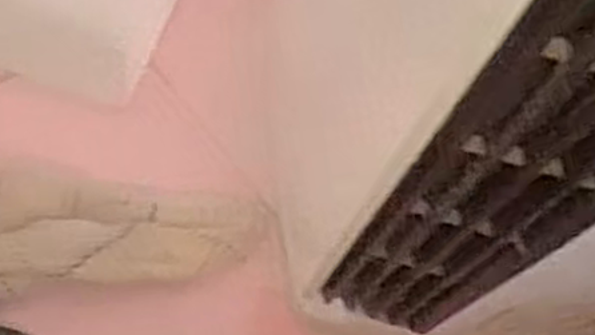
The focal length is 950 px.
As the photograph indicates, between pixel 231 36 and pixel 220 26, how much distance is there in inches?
0.63

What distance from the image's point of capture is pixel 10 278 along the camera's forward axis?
688 mm

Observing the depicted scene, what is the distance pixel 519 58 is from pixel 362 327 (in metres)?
0.451

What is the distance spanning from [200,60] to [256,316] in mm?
324

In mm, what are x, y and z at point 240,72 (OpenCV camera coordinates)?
(-59, -98, 976)

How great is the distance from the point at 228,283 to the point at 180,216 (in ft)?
0.211

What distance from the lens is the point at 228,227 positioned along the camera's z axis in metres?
0.750

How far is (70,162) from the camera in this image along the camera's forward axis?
0.758m

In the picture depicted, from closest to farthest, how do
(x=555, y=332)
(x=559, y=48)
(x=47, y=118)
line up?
(x=559, y=48), (x=555, y=332), (x=47, y=118)

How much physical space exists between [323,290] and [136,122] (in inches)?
8.92

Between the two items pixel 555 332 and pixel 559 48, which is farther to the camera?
pixel 555 332

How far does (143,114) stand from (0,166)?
13.1 centimetres

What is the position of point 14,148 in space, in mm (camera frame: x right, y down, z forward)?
(-231, -15, 752)

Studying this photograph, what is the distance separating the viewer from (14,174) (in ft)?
2.401

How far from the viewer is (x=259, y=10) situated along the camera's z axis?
0.944 meters

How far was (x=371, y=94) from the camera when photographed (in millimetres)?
980

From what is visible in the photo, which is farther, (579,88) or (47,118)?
(47,118)

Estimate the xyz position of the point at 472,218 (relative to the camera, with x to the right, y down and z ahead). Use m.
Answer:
(0.085, 0.024, 0.483)

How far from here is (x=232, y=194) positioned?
30.28 inches

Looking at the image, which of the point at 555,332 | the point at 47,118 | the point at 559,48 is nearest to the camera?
the point at 559,48

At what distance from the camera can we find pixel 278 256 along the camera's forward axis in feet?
2.466

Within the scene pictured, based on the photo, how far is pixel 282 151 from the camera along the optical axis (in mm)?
1001
